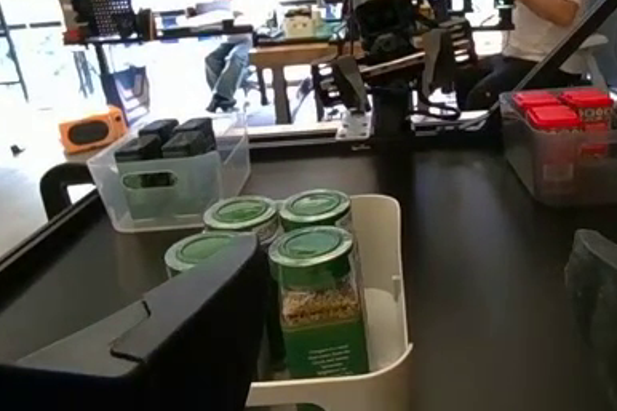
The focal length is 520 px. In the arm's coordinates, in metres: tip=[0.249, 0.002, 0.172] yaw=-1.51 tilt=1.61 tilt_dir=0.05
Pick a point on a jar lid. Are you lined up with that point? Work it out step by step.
Jar lid: pixel (309, 253)
Going straight down, the gripper lands: below the picture
Error right in the picture ≈ -0.046 m
Error up in the picture ≈ 0.137 m
Picture right, in the arm's axes = (cos(yaw), sin(yaw)) = (cos(-1.51), sin(-1.51)) = (0.061, -0.998)
Picture up, in the arm's axes = (-sin(yaw), cos(yaw)) = (0.998, 0.061)
Move = error right × picture right + error up × picture up = -0.046 × (0.061, -0.998) + 0.137 × (0.998, 0.061) = (0.134, 0.054) m
Target = tip + move = (0.249, 0.002) + (0.134, 0.054) = (0.383, 0.056) m
Length of the move = √(0.134² + 0.054²) = 0.144 m
Lined up (within 0.02 m)? 0.144 ≥ 0.02, so no
